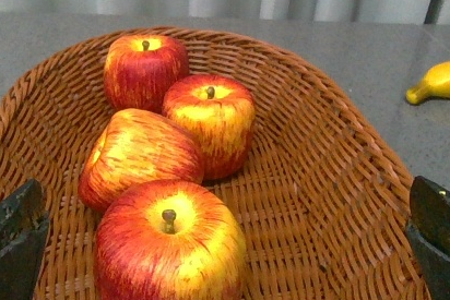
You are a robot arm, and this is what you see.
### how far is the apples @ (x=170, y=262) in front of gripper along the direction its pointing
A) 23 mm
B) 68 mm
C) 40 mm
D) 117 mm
C

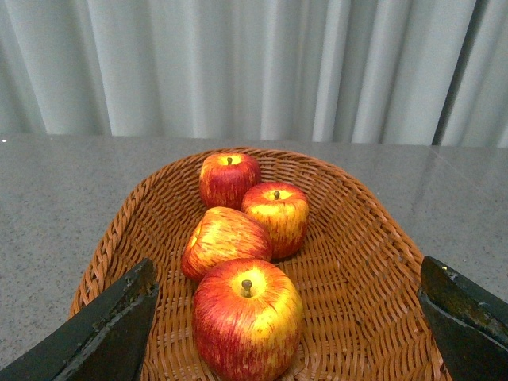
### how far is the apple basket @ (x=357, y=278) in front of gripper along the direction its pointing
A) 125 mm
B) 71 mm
A

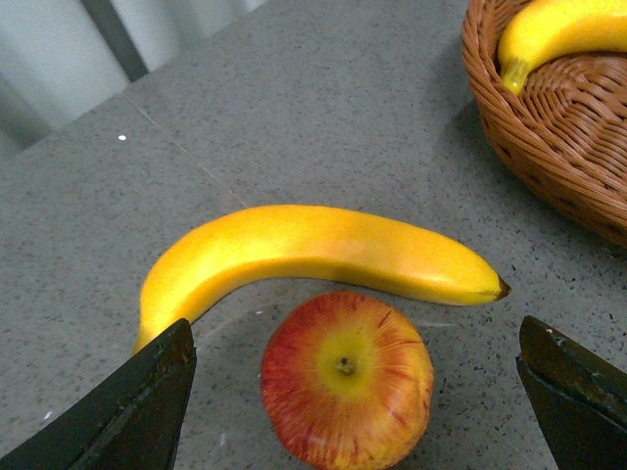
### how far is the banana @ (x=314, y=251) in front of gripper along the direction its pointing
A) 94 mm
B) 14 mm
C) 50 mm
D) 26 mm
A

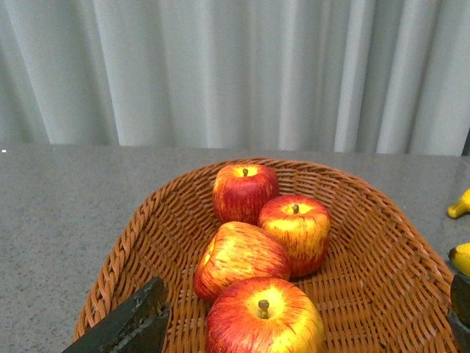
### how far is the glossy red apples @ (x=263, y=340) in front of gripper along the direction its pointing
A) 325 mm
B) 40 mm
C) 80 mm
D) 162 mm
B

